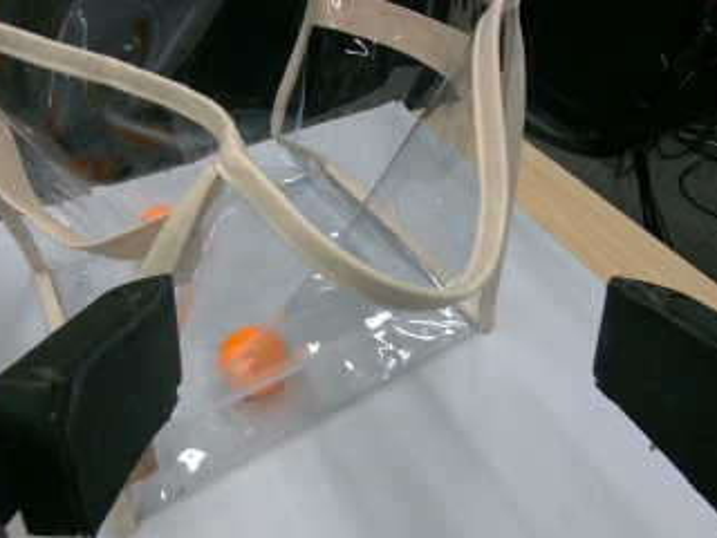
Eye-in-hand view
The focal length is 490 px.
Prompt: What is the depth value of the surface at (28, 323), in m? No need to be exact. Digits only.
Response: 0.32

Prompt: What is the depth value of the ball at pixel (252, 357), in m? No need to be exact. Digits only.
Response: 0.28

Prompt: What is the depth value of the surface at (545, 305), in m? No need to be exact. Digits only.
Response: 0.34

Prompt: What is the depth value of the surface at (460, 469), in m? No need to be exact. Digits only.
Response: 0.27

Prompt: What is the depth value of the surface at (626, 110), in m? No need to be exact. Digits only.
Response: 1.42

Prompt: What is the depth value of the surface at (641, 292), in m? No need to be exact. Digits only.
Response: 0.09

